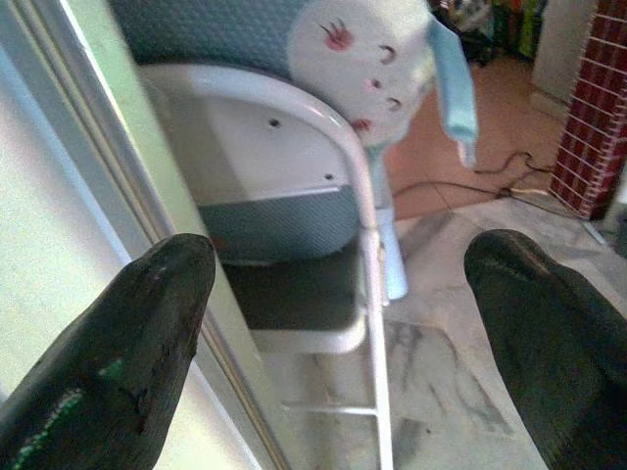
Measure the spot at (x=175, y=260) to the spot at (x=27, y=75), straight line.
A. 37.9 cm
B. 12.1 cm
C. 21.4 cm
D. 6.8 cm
B
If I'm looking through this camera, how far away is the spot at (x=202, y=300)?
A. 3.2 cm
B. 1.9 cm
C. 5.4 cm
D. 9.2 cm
D
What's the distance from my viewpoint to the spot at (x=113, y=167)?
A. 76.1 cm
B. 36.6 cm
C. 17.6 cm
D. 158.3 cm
C
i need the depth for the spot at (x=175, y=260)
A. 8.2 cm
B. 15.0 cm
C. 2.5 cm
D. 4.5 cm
A
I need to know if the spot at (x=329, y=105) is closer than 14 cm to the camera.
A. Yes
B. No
B
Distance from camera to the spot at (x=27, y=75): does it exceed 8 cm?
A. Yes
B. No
A
